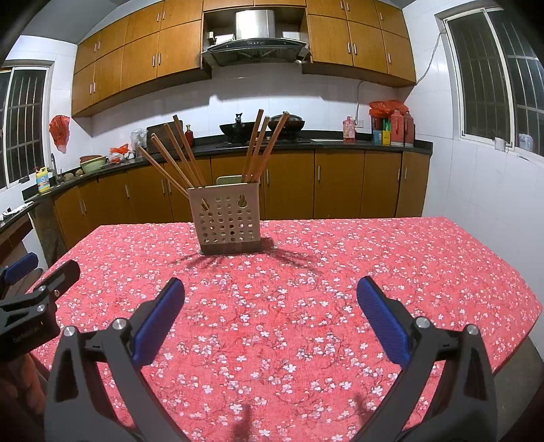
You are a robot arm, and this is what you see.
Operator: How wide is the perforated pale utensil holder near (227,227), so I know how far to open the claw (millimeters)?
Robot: Around 126 mm
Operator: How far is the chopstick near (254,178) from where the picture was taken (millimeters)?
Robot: Around 357 mm
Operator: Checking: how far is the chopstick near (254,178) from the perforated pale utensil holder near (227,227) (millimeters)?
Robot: Around 108 mm
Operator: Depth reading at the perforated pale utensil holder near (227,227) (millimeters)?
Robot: Around 394 mm
